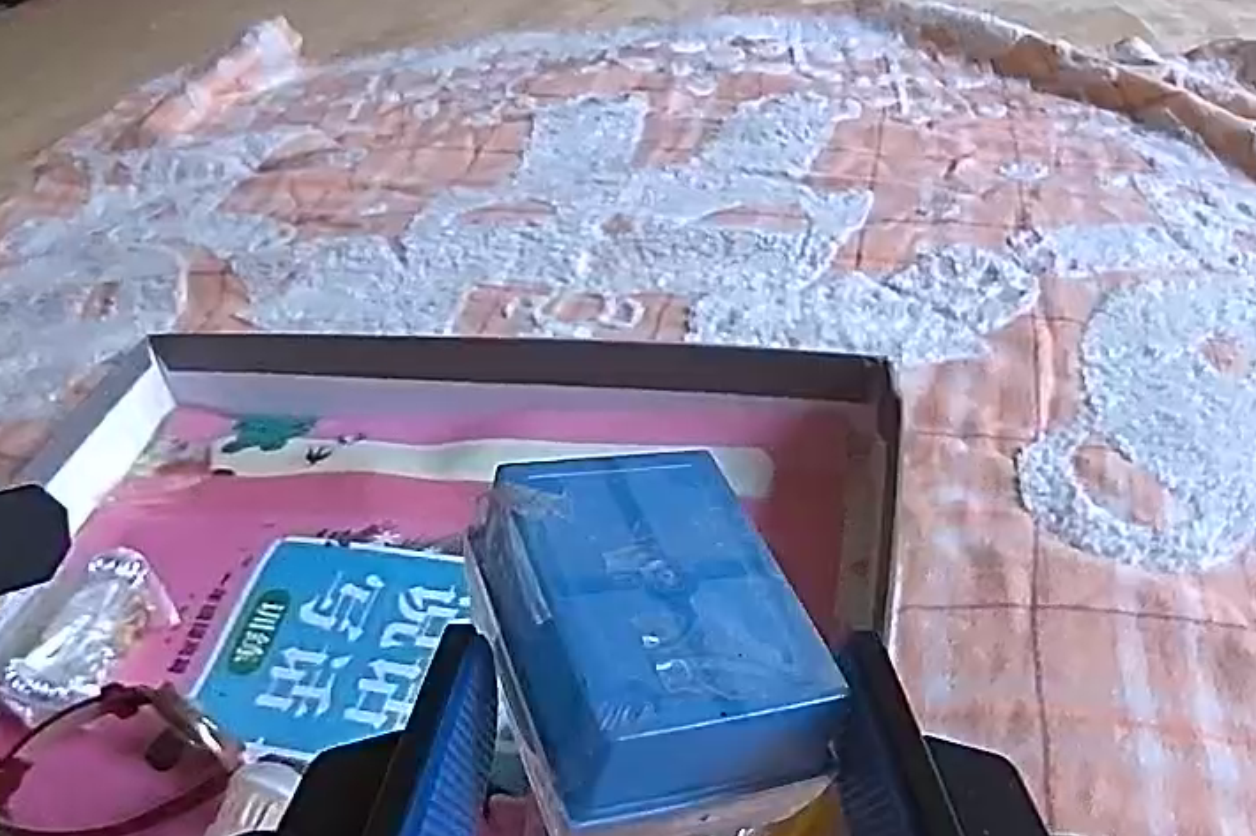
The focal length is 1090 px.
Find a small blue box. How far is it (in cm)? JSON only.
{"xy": [674, 695], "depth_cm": 10.3}
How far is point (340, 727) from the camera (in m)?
0.297
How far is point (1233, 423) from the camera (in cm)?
36.2
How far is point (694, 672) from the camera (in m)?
0.105
